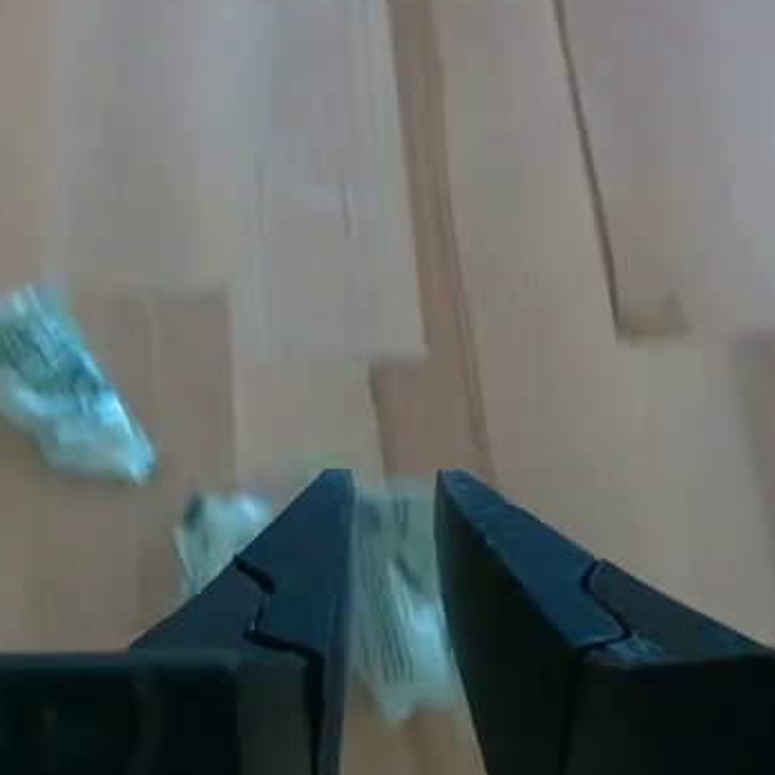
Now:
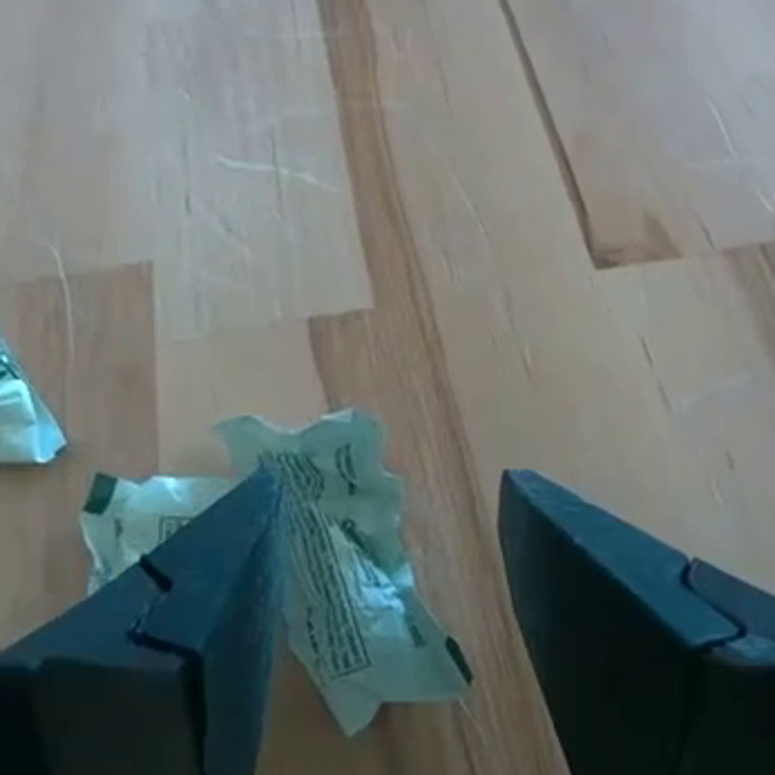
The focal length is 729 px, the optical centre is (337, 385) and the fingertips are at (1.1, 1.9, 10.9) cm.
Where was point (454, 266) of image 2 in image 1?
[498, 323]
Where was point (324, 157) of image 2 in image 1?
[390, 201]
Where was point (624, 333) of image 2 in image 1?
[636, 405]
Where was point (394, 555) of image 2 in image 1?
[432, 590]
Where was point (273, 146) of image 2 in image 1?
[343, 184]
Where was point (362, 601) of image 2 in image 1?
[409, 626]
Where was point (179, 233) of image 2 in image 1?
[254, 263]
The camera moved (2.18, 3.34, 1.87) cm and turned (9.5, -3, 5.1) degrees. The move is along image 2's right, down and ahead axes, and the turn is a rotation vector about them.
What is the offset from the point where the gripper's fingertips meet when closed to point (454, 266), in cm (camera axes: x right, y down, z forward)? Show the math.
Match in image 1: (498, 323)
Lens distortion: small
Corrected for the turn = (498, 323) rotated by (-9.5, 3, -5.1) degrees = (537, 428)
Parallax in y = 428 - 266 = 162 px
Pixels from centre = 428 - 385 = 43 px
Depth = (focal length * move down - pixels from centre * move ahead) / parallax = (729 * 3.34 - 43 * 1.87) / 162 = (2434.86 - 80.41) / 162 = 2354.45 / 162 = 14.5 cm
Right of the camera = (x - centre x) * depth / focal length = (454 - 337) * 14.5 / 729 = 2.3 cm
Down from the camera = (y - centre y) * depth / focal length = (266 - 385) * 14.5 / 729 = -2.4 cm
From the fingertips = (right, down, depth) - fingertips = (2.3, -2.4, 14.5) - (1.1, 1.9, 10.9) = (1.2, -4.3, 3.6) cm
Would closing now pinch that exact spot? no
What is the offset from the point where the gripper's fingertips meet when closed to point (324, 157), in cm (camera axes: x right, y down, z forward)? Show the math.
Match in image 1: (390, 201)
Lens distortion: small
Corrected for the turn = (390, 201) rotated by (-9.5, 3, -5.1) degrees = (416, 319)
Parallax in y = 319 - 157 = 162 px
Pixels from centre = 319 - 385 = -66 px
Depth = (focal length * move down - pixels from centre * move ahead) / parallax = (729 * 3.34 - (-66) * 1.87) / 162 = (2434.86 - (-123.42)) / 162 = 2558.28 / 162 = 15.8 cm
Right of the camera = (x - centre x) * depth / focal length = (324 - 337) * 15.8 / 729 = -0.3 cm
Down from the camera = (y - centre y) * depth / focal length = (157 - 385) * 15.8 / 729 = -4.9 cm
From the fingertips = (right, down, depth) - fingertips = (-0.3, -4.9, 15.8) - (1.1, 1.9, 10.9) = (-1.4, -6.8, 4.9) cm
Would closing now pinch that exact spot? no
